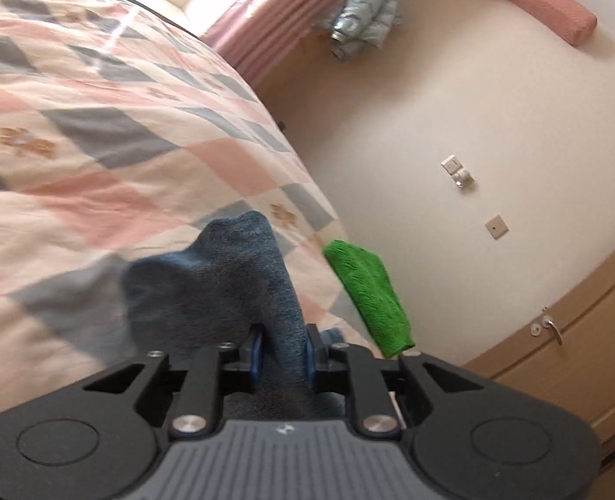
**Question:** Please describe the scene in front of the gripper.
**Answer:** The camera looks over a dark gripper at a tilted view of a bedroom, with a dark blue-grey cloth raised up between the jaws. A bed with a patterned cover fills the left side, and a bright green cloth lies near its edge. Beyond it are a plain pale wall with switch plates and a brown door with a metal handle.

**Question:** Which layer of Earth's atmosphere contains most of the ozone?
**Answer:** The stratosphere

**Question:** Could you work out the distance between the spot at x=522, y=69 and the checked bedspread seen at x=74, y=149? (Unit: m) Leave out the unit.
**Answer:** 2.00

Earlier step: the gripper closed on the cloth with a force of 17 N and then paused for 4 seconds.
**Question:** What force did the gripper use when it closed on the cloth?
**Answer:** 17 N

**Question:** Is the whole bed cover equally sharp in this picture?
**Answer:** No, parts of the bed cover look soft and blurry, especially toward the left.

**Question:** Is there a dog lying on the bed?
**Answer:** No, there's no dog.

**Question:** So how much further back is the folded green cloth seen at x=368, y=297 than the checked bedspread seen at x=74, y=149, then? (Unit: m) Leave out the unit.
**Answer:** 0.37

